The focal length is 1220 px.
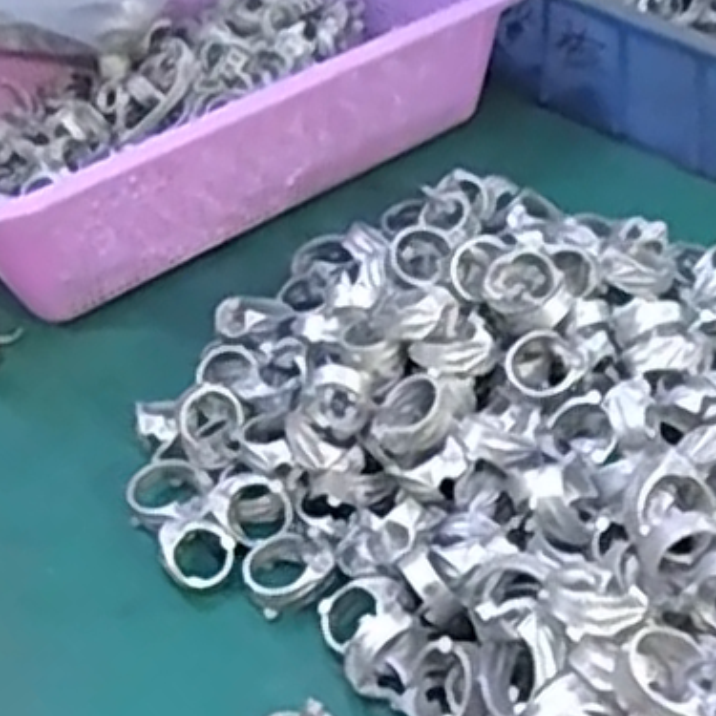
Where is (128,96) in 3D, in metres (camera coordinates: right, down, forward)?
(-0.110, -0.125, 0.587)

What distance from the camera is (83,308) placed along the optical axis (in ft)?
1.70

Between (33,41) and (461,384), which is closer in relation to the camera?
(461,384)

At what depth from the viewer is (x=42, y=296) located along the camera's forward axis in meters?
0.49

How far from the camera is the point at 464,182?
527mm

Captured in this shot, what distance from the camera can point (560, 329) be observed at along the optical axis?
1.394 ft

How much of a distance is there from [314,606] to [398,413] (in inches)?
2.74

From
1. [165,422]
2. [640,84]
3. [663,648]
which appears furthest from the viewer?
[640,84]

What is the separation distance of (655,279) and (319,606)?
0.18 metres

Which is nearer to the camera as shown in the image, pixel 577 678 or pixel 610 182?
pixel 577 678

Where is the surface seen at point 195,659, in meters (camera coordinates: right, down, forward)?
(-0.051, 0.096, 0.390)

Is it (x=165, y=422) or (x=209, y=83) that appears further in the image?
(x=209, y=83)

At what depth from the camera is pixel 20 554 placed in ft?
1.42

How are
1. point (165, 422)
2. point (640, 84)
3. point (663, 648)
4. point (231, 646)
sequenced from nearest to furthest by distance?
point (663, 648), point (231, 646), point (165, 422), point (640, 84)

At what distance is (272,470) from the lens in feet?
1.37

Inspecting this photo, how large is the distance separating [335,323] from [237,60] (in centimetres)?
21.0

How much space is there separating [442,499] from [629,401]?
68 mm

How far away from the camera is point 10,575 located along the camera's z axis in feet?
1.40

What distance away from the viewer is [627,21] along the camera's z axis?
1.766ft

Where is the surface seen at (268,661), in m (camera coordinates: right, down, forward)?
(-0.028, 0.095, 0.383)

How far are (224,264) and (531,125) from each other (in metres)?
0.17

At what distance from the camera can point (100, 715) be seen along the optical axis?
0.38 meters

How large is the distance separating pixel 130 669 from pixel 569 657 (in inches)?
5.72
